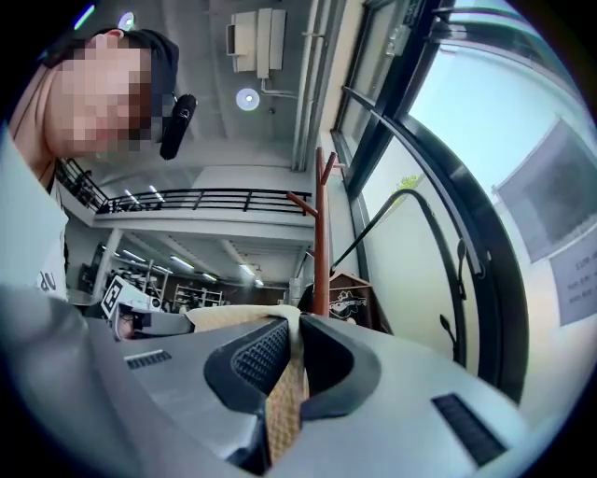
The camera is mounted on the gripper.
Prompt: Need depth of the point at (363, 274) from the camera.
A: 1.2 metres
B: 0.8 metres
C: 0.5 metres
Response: A

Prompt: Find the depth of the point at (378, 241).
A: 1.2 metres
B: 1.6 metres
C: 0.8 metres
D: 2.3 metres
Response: A

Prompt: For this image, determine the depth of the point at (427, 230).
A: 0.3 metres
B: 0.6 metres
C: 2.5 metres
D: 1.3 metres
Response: B

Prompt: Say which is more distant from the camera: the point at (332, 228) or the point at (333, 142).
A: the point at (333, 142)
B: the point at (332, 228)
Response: A

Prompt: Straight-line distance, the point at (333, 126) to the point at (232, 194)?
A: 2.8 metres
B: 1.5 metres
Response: A

